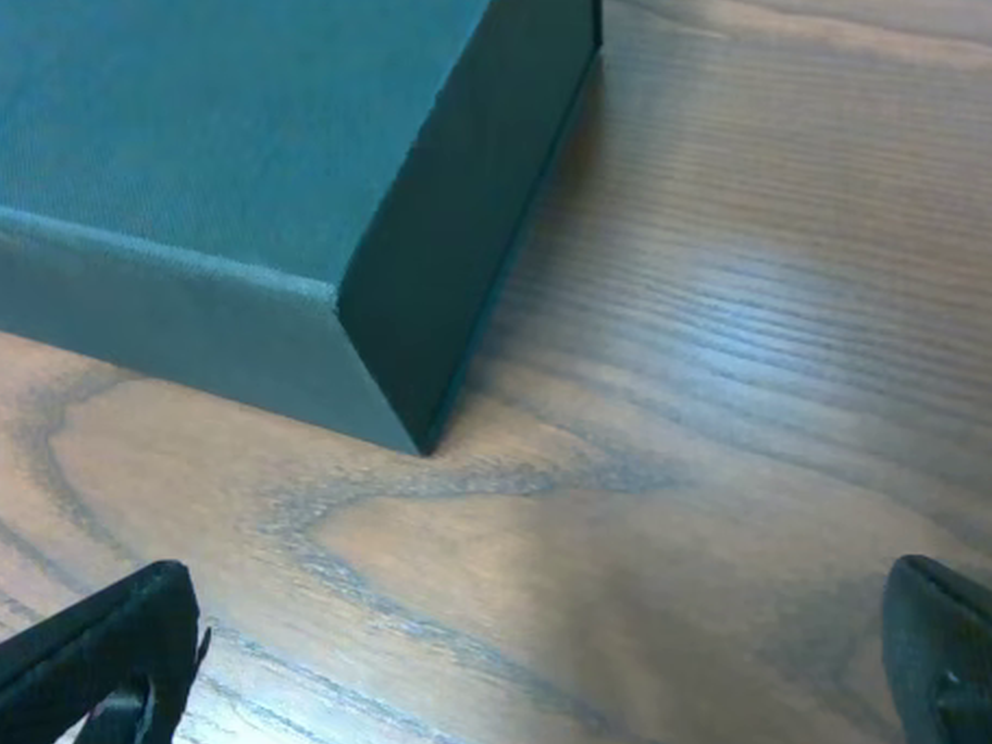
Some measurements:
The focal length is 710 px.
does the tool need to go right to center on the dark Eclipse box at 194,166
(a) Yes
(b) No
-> (b) No
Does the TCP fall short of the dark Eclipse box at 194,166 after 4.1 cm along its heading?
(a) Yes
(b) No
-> (a) Yes
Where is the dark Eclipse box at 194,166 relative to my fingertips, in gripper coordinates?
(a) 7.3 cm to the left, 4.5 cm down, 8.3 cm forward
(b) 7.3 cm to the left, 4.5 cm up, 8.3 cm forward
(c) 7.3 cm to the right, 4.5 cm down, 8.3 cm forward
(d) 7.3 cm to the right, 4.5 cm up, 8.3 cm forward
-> (b) 7.3 cm to the left, 4.5 cm up, 8.3 cm forward
